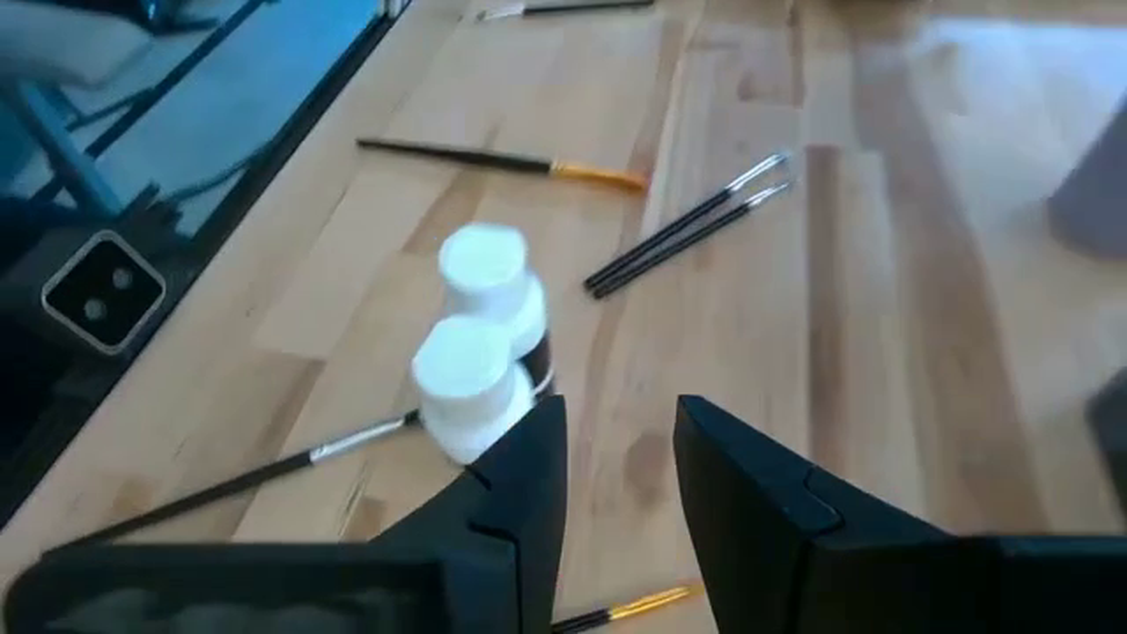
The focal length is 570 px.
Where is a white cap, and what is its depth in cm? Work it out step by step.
Position in the image: (483, 254)
Opposite edges: (441, 272), (527, 272)
Span in pixels = 527 - 441 = 86 px
Actual span ≈ 2.6 cm
Distance = focal length * actual span / span in pixels = 570 * 2.6 / 86 = 17.2 cm
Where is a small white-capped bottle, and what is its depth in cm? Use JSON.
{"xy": [467, 375], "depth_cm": 14.8}
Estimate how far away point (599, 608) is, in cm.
20.4
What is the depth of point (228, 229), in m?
0.321
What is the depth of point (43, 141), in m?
0.617
